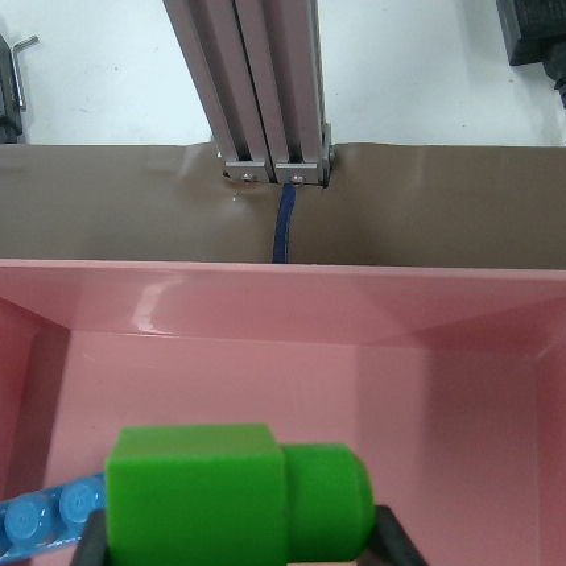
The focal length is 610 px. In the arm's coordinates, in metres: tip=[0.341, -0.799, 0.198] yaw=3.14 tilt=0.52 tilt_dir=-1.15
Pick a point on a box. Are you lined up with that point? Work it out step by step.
Box: pixel (463, 381)
Going straight down, the gripper lands at: (237, 537)
Error right in the picture ≈ 0.095 m
Error up in the picture ≈ 0.079 m
Picture right, in the arm's axes = (cos(yaw), sin(yaw)) = (cos(3.14), sin(3.14)) = (-1.000, 0.002)
Picture up, in the arm's axes = (-sin(yaw), cos(yaw)) = (-0.002, -1.000)
Move = error right · picture right + error up · picture up = 0.095 · (-1.000, 0.002) + 0.079 · (-0.002, -1.000) = (-0.095, -0.079) m
New position = tip + move = (0.341, -0.799) + (-0.095, -0.079) = (0.246, -0.878) m
Length of the move = √((-0.095)² + (-0.079)²) = 0.124 m
Lined up (within 0.02 m)? 0.124 ≥ 0.02, so no
